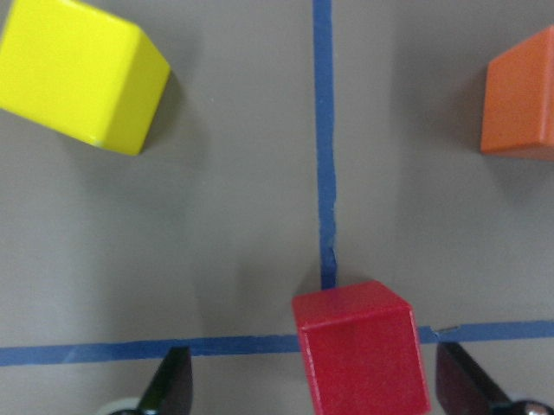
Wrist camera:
<question>Guess how far the spot at pixel (x=424, y=217) is from the lens. In millimeters, please. No need to be exact. Digits only.</question>
<answer>213</answer>
<question>Quick check: how far is the spot at pixel (x=84, y=265) from the spot at pixel (x=351, y=371)? In millimeters, please. No need to be exact. Digits only.</question>
<answer>142</answer>
<question>which one is more distant the spot at pixel (x=351, y=371) or the spot at pixel (x=205, y=303)</question>
<answer>spot at pixel (x=205, y=303)</answer>
<question>So is the spot at pixel (x=84, y=265) further from the camera than 400 millimeters, would you say? True or false?</question>
<answer>false</answer>
<question>I'd like the distance from the camera to the spot at pixel (x=260, y=305). In millimeters, please. No need to be exact. Digits only.</question>
<answer>212</answer>
<question>Is the spot at pixel (x=325, y=399) out past 400 millimeters from the camera? True or false?</question>
<answer>false</answer>
<question>how about the spot at pixel (x=42, y=42), is it farther than 400 millimeters from the camera
True or false?</question>
<answer>false</answer>
